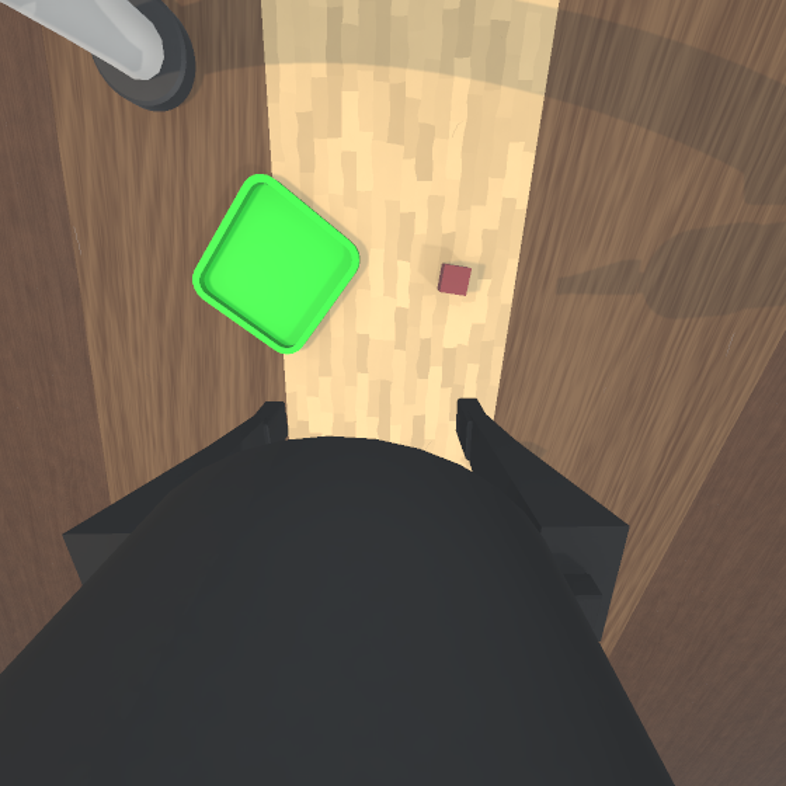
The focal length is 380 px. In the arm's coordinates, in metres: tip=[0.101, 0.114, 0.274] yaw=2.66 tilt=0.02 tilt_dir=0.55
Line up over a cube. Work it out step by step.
Cube: at (454, 280)
Spot straight below the gripper: (387, 306)
Error right in the image ~ 0.075 m
Error up in the image ~ 0.031 m
Image right, in the arm's axes = (cos(yaw), sin(yaw)) = (cos(2.66), sin(2.66)) = (-0.886, 0.463)
Image up, in the arm's axes = (-sin(yaw), cos(yaw)) = (-0.463, -0.886)
Move = error right * image right + error up * image up = 0.075 * (-0.886, 0.463) + 0.031 * (-0.463, -0.886) = (-0.081, 0.007) m
Goal = tip + move = (0.101, 0.114) + (-0.081, 0.007) = (0.020, 0.121) m
Length of the move = sqrt((-0.081)**2 + 0.007**2) = 0.081 m
Lined up before moving (within 0.02 m)? 0.081 >= 0.02, so no
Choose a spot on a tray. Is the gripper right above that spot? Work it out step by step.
Tray: at (275, 265)
Spot straight below the gripper: (387, 306)
Error right in the image ~ -0.128 m
Error up in the image ~ 0.048 m
Image right, in the arm's axes = (cos(yaw), sin(yaw)) = (cos(2.66), sin(2.66)) = (-0.886, 0.463)
Image up, in the arm's axes = (-sin(yaw), cos(yaw)) = (-0.463, -0.886)
Move = error right * image right + error up * image up = -0.128 * (-0.886, 0.463) + 0.048 * (-0.463, -0.886) = (0.091, -0.102) m
Goal = tip + move = (0.101, 0.114) + (0.091, -0.102) = (0.192, 0.012) m
Length of the move = sqrt(0.091**2 + (-0.102)**2) = 0.137 m
Lined up (within 0.02 m)? 0.137 >= 0.02, so no
